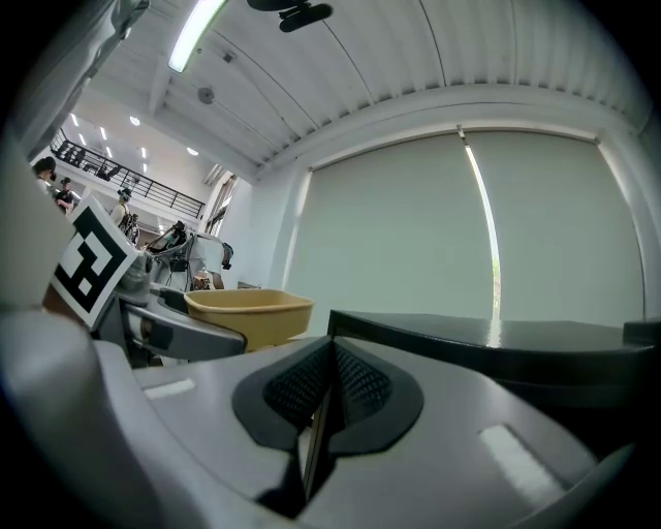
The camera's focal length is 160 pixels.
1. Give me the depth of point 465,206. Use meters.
0.865
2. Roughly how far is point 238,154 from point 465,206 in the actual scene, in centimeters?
305.9
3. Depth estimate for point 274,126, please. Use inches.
62.9
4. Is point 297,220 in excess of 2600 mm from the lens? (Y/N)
N
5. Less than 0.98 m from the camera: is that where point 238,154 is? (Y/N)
N
